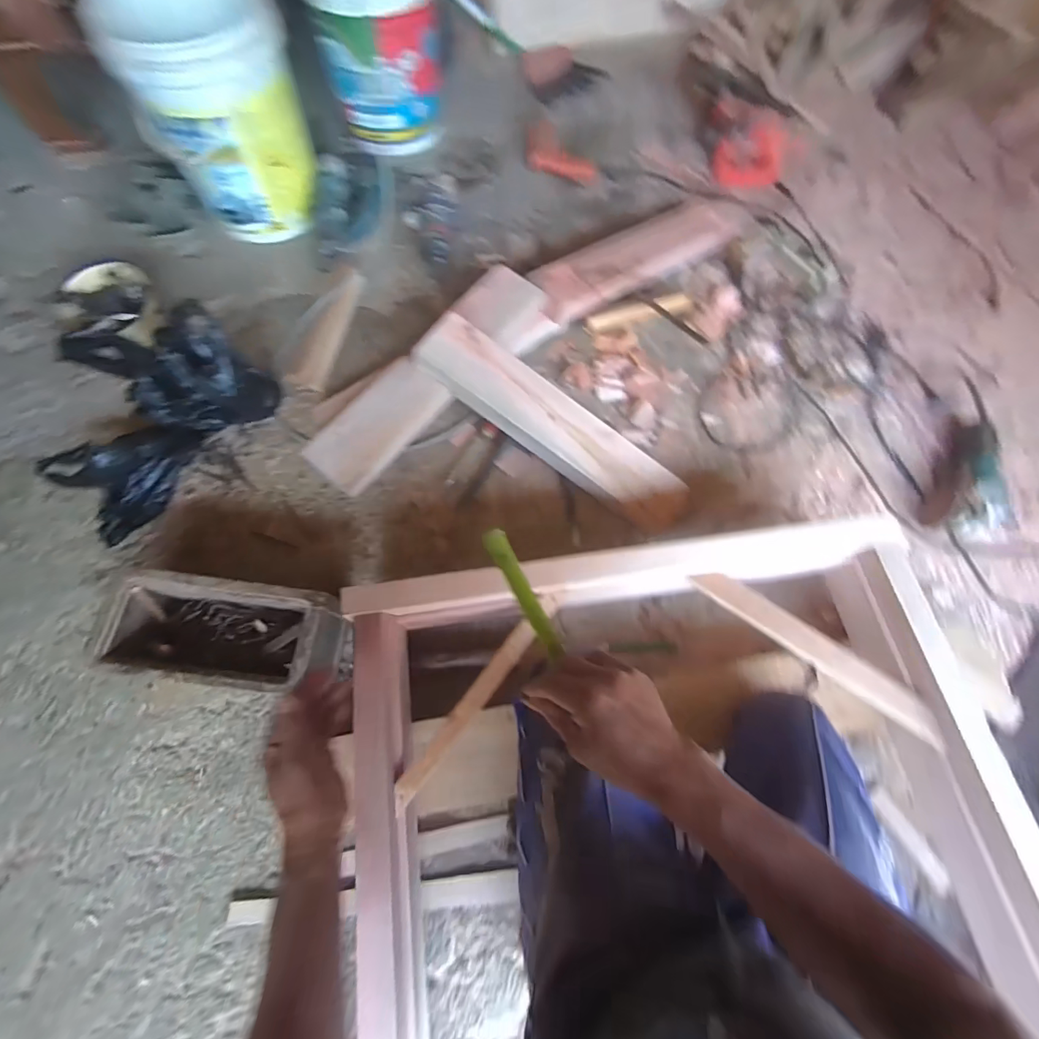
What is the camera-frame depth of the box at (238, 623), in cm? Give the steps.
Edge pixels: (107, 615), (345, 649)
True span parallel to the image plane ≈ 36.7 cm
Apparent span = √((345 - 107)² + (649 - 615)²) = 240 px
Focal length ≈ 460 px
Depth = focal length × true span / apparent span = 460 × 36.7 / 240 = 70.3 cm
